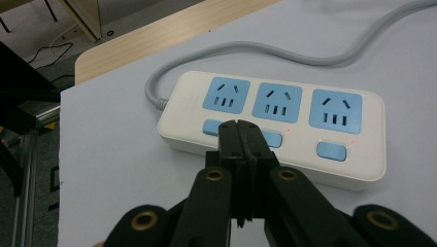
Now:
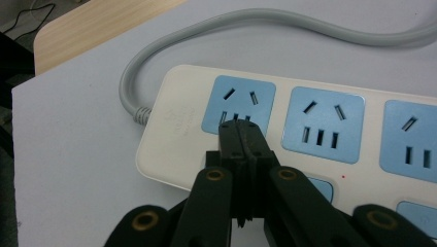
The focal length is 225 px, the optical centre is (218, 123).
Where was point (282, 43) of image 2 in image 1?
[259, 63]
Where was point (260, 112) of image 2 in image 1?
[239, 97]
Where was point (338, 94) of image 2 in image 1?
[287, 86]
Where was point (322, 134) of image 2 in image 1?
[276, 108]
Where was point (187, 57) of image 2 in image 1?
[193, 71]
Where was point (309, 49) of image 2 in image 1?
[276, 67]
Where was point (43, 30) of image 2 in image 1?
[83, 55]
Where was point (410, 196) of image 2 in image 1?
[325, 138]
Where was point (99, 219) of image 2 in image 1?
[124, 177]
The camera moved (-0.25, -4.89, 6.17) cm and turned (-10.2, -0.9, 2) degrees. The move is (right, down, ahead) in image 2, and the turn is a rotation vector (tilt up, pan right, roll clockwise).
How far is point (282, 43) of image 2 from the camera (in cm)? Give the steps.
Same point in image 1: (259, 63)
Lens distortion: small
With the camera's turn undone = (259, 63) rotated by (10.2, 0.9, -2) degrees = (263, 16)
Shift in y = 16 - 43 = -27 px
Pixels from centre = 16 - 123 = -107 px
Depth = (focal length * move down - pixels from centre * move ahead) / shift = (225 * (-4.89) - (-107) * 6.17) / (-27) = (-1100.25 - (-660.19)) / (-27) = -440.06 / (-27) = 16.3 cm
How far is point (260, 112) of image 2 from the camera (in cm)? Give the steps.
Same point in image 1: (239, 97)
Lens distortion: small
With the camera's turn undone = (239, 97) rotated by (10.2, 0.9, -2) degrees = (242, 54)
Shift in y = 54 - 112 = -58 px
Pixels from centre = 54 - 123 = -69 px
Depth = (focal length * move down - pixels from centre * move ahead) / shift = (225 * (-4.89) - (-69) * 6.17) / (-58) = (-1100.25 - (-425.73)) / (-58) = -674.52 / (-58) = 11.6 cm
